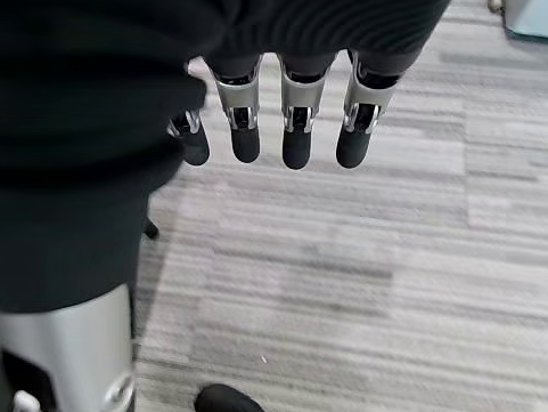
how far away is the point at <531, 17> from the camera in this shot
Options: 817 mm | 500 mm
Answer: 817 mm
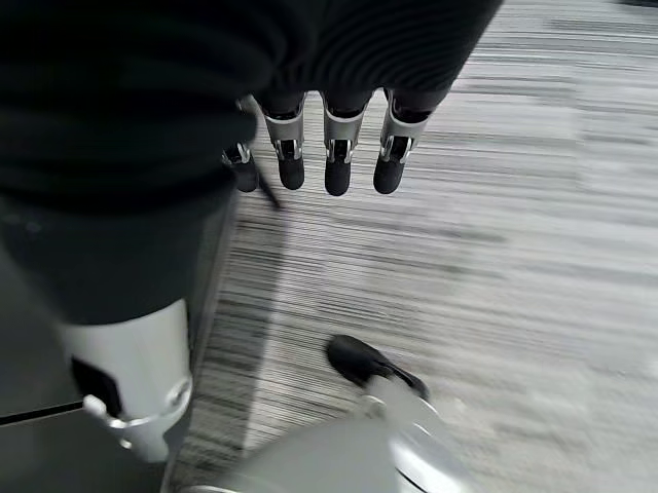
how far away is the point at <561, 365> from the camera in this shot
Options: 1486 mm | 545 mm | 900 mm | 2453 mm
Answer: 545 mm
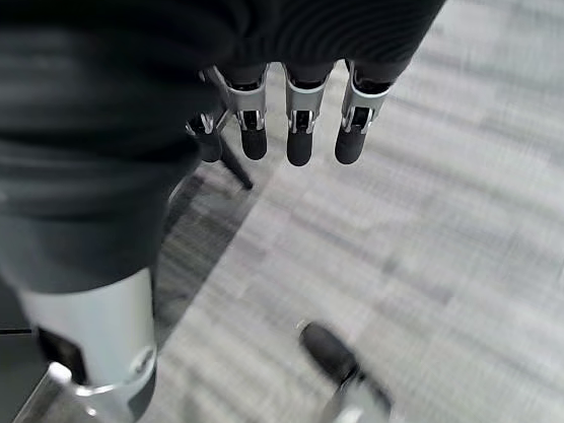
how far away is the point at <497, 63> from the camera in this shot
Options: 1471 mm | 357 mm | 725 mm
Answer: 725 mm
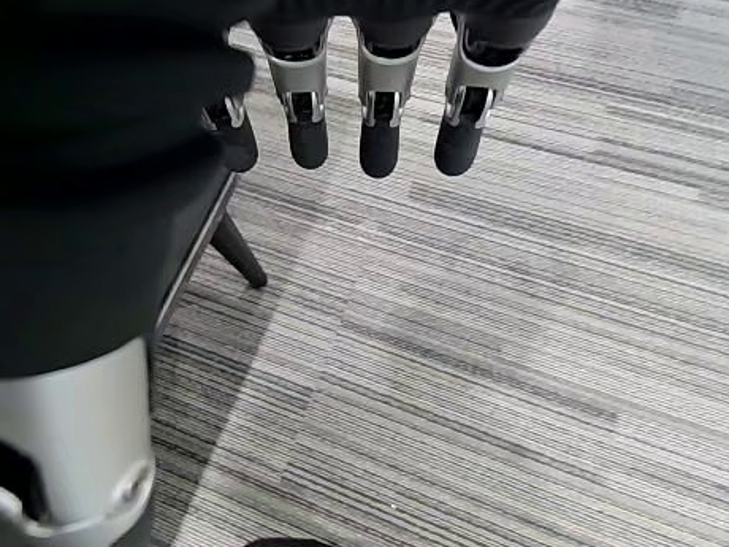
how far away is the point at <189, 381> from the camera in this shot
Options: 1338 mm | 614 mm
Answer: 614 mm
